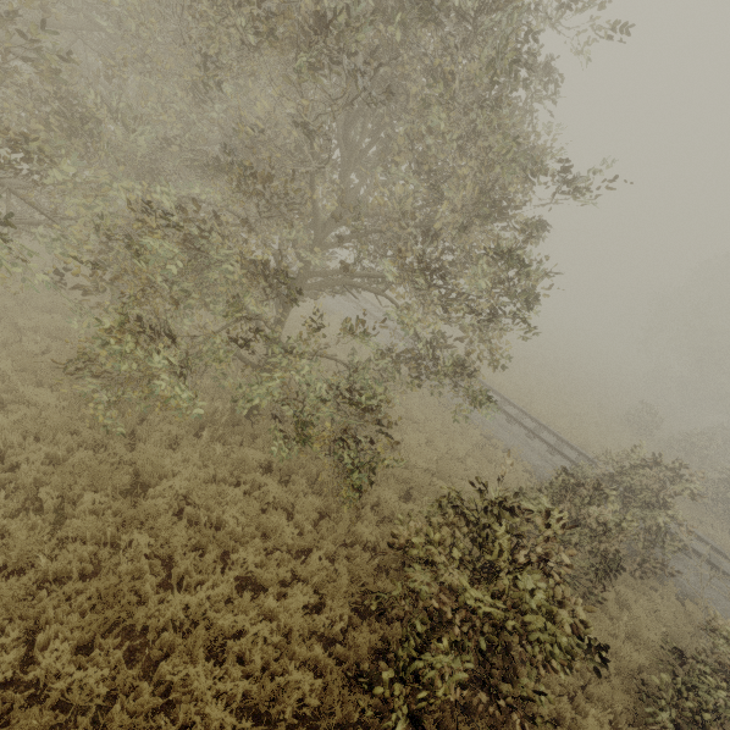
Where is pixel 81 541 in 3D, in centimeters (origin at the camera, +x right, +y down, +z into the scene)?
(-466, 290, 653)

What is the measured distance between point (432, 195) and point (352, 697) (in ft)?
26.5

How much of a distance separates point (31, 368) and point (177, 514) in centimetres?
471

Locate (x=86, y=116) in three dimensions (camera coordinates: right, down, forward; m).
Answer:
(-4.81, -4.30, 6.80)

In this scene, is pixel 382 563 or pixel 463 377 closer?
pixel 382 563

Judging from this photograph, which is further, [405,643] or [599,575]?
[599,575]

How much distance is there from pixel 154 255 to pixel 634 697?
469 inches

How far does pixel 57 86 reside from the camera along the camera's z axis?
6.77 m

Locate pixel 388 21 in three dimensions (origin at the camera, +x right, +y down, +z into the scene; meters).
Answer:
(0.31, -4.32, 4.87)

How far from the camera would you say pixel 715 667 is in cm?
751

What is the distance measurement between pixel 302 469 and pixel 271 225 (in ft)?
19.6

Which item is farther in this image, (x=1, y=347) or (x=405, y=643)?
(x=1, y=347)

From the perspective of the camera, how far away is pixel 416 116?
6.18 metres

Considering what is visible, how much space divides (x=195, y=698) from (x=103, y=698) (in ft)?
3.60

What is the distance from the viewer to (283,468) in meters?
9.57

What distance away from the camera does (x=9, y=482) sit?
6858mm

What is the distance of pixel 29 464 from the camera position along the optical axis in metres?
6.85

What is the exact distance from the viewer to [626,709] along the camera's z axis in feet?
25.0

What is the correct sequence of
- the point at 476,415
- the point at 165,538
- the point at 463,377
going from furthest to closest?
the point at 476,415 > the point at 463,377 > the point at 165,538

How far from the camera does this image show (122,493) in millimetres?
7536

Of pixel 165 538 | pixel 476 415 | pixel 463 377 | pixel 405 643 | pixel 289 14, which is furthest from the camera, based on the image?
pixel 476 415
